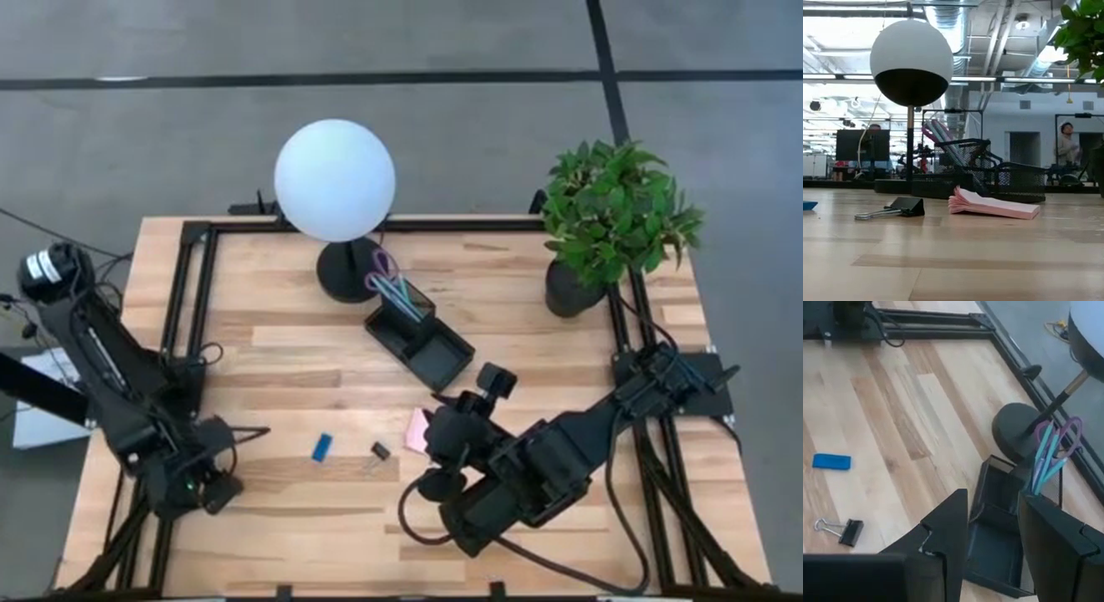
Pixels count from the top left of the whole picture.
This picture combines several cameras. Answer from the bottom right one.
Q1. Tell me whether the organizer seen at (996, 539) is above or below the gripper axis in the wrist view, and how far.
A1. down by 22.6 cm

Q2. How far do I need to slide sideways to line up with the organizer seen at (996, 539)?
A2. right by 3.5 cm

Q3. How much reach is still needed along the approach axis to get level with the organizer seen at (996, 539)?
A3. 26.4 cm

